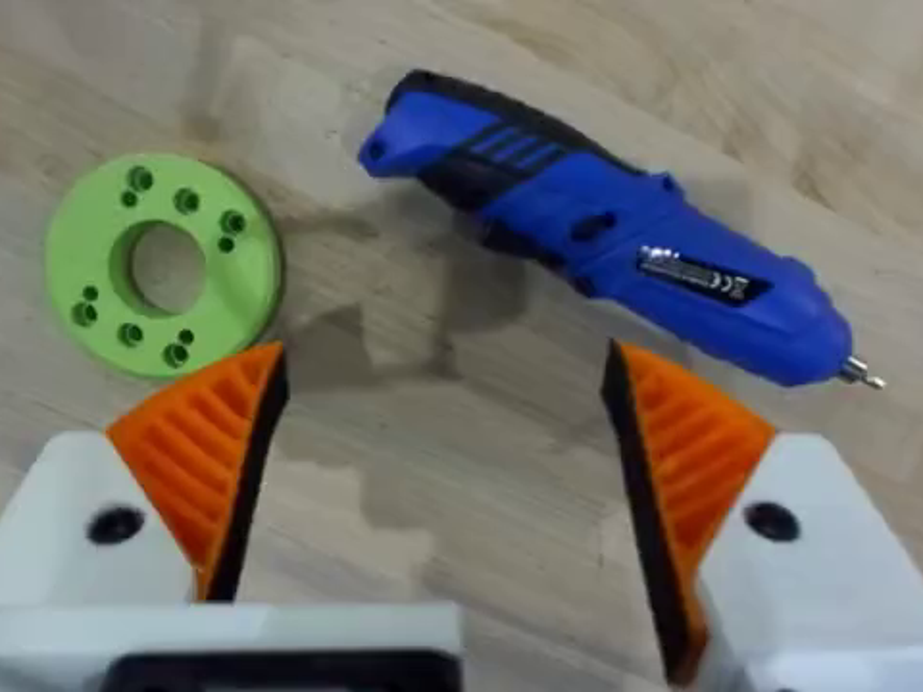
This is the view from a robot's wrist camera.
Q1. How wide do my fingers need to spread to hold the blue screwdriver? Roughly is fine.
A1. ~5 centimetres

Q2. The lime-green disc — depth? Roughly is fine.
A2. ~28 centimetres

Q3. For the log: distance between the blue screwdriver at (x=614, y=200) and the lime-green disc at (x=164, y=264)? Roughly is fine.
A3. ~17 centimetres

